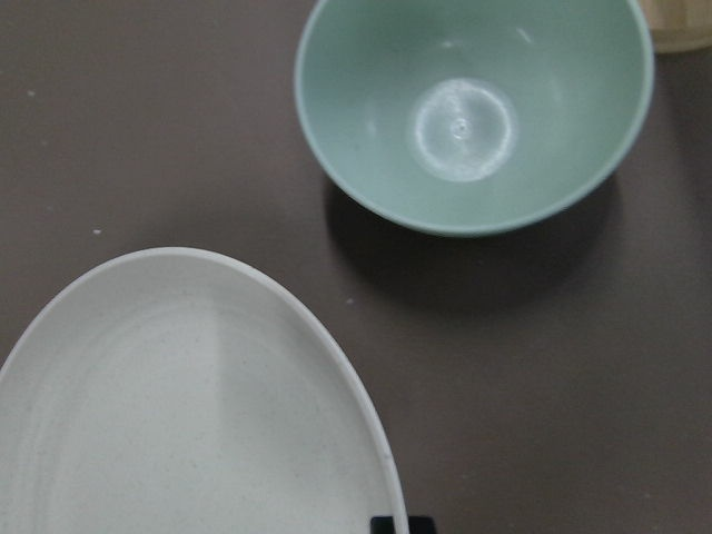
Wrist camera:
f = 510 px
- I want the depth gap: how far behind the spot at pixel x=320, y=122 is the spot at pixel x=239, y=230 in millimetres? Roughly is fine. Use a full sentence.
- Along the optical axis, the spot at pixel x=239, y=230 is offset behind the spot at pixel x=320, y=122 by 49 mm.
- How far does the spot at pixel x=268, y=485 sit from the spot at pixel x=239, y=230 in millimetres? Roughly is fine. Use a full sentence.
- Measured in 3D, the distance from the spot at pixel x=239, y=230 to the spot at pixel x=268, y=485 is 125 mm.
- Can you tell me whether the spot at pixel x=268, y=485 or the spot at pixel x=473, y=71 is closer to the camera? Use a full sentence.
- Between the spot at pixel x=268, y=485 and the spot at pixel x=473, y=71, the one that comes first in depth is the spot at pixel x=268, y=485.
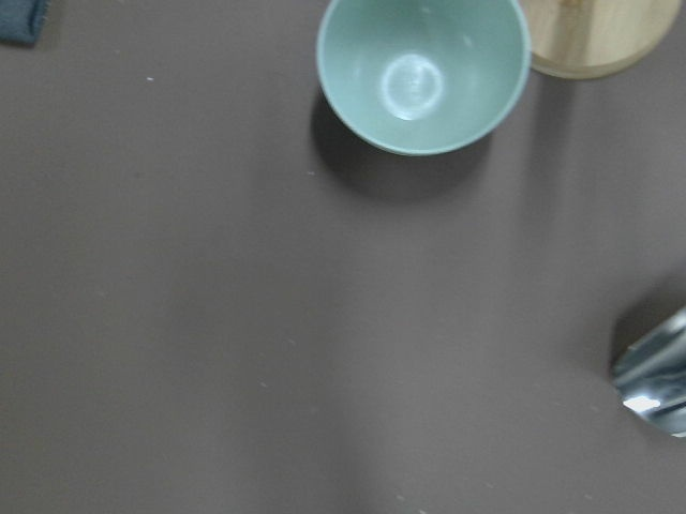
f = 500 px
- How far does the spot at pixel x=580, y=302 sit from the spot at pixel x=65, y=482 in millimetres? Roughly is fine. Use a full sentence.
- Measured in 3D, the distance from the spot at pixel x=65, y=482 to the spot at pixel x=580, y=302 is 399 mm.
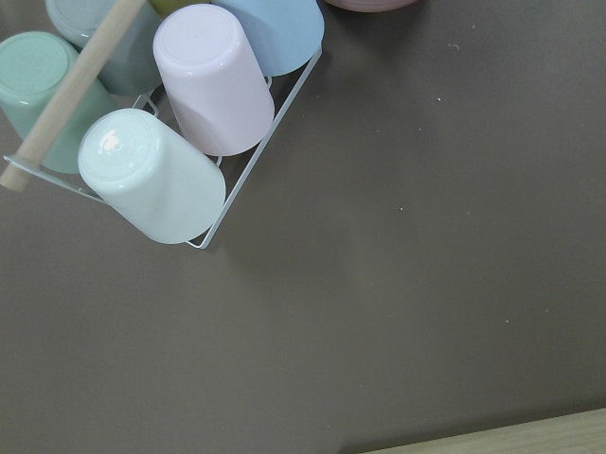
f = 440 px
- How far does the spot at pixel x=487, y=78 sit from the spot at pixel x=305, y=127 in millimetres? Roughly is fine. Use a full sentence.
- Measured in 3D, the distance from the spot at pixel x=305, y=127 to the spot at pixel x=487, y=78 is 177 mm.
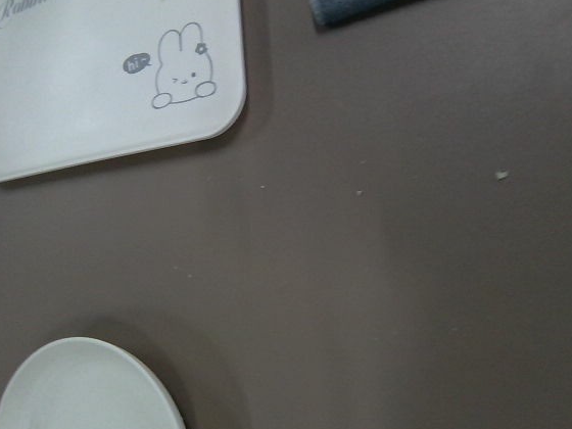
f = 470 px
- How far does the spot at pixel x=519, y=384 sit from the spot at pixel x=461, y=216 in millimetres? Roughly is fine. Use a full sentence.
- Measured in 3D, the distance from the spot at pixel x=461, y=216 to the spot at pixel x=519, y=384 is 101 mm.
